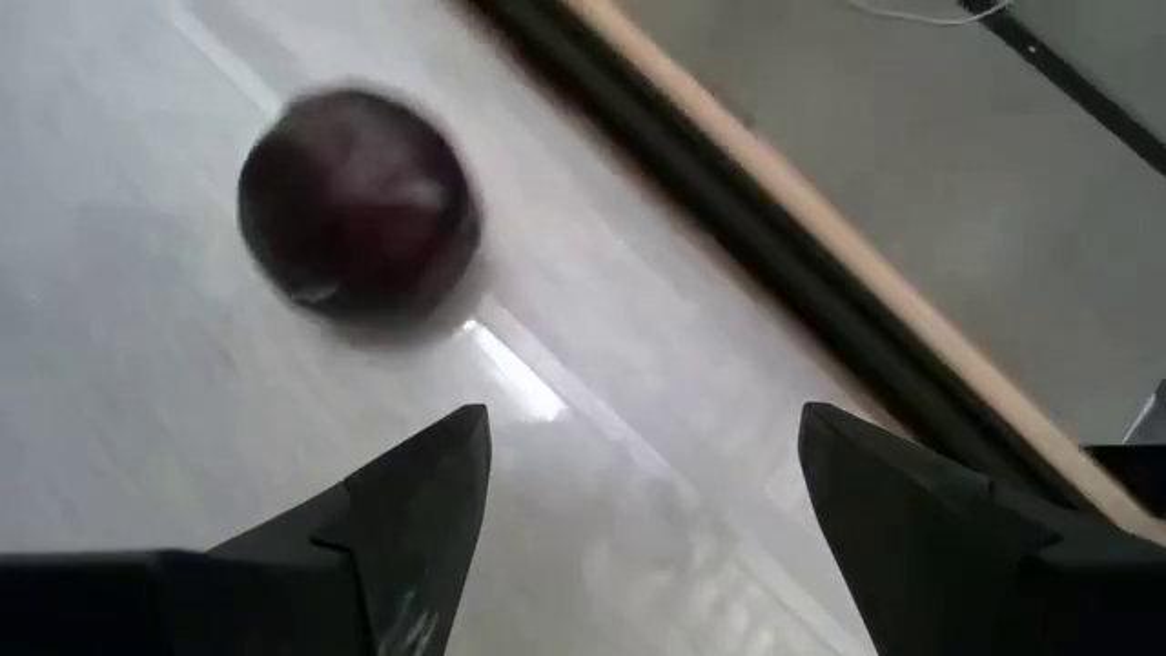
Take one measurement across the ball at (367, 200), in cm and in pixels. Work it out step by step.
Physical size ≈ 6.7 cm
Endpoints: (284, 294), (433, 127)
Size in the image = √((433 - 284)² + (294 - 127)²) = 224 px
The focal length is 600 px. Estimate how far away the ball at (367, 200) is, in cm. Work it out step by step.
Distance from the camera = focal length × physical size / size in the image = 600 × 6.7 / 224 = 17.9 cm
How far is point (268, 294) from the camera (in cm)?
20.7
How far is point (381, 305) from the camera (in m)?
0.178
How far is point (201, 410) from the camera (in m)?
0.196
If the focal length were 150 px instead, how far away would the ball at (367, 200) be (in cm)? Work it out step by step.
Distance from the camera = focal length × physical size / size in the image = 150 × 6.7 / 224 = 4.5 cm
